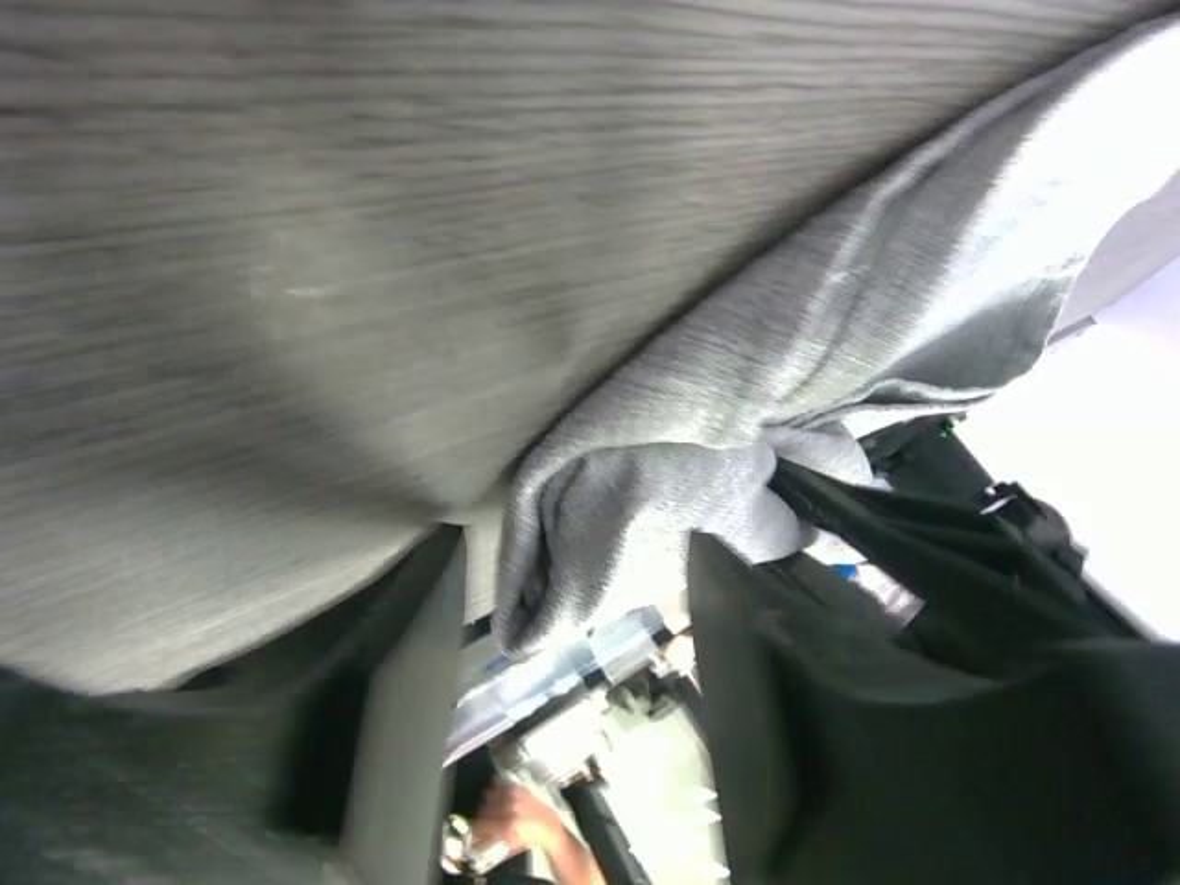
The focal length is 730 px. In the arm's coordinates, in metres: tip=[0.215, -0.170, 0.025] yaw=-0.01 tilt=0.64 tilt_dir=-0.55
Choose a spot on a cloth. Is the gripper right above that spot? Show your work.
Cloth: pixel (915, 295)
Going straight down, the gripper lands at: (575, 535)
Offset right in the image ≈ 0.070 m
Offset up in the image ≈ 0.036 m
Image right, in the arm's axes = (cos(yaw), sin(yaw)) = (cos(-0.01), sin(-0.01)) = (1.000, -0.010)
Image up, in the arm's axes = (-sin(yaw), cos(yaw)) = (0.010, 1.000)
Move = offset right × image right + offset up × image up = 0.070 × (1.000, -0.010) + 0.036 × (0.010, 1.000) = (0.070, 0.035) m
New position = tip + move = (0.215, -0.170) + (0.070, 0.035) = (0.285, -0.135) m
Length of the move = √(0.070² + 0.035²) = 0.078 m
Lined up (within 0.02 m)? 0.078 ≥ 0.02, so no
